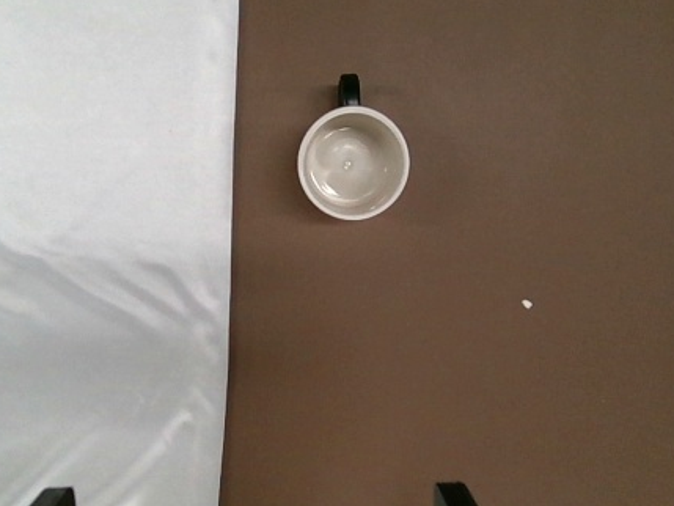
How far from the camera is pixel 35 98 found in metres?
0.581

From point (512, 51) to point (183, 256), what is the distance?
37.8 centimetres

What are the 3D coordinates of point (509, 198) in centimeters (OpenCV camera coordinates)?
(16.9, -5.3, 61.3)

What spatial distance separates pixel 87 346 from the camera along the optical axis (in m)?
0.618

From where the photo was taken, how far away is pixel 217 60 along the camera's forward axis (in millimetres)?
585

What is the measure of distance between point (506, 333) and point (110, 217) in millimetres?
419

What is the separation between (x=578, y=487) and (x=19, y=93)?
0.706 metres

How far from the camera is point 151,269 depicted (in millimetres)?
610

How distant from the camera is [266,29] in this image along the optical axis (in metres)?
0.585

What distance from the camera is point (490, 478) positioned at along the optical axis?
2.145 feet

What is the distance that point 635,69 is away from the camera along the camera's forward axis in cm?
59.9

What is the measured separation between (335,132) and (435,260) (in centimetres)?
16.2

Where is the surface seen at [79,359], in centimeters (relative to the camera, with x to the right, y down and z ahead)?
(-27.1, 11.2, 61.9)

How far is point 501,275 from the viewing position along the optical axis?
623 millimetres

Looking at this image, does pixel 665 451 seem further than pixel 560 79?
Yes

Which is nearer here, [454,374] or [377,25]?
[377,25]

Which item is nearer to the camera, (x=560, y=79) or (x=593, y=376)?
(x=560, y=79)

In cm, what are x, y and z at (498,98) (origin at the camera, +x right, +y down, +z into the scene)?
(15.5, -14.9, 59.9)

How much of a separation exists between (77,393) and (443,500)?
0.578 meters

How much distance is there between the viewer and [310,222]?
0.611m

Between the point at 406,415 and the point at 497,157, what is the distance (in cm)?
27.9
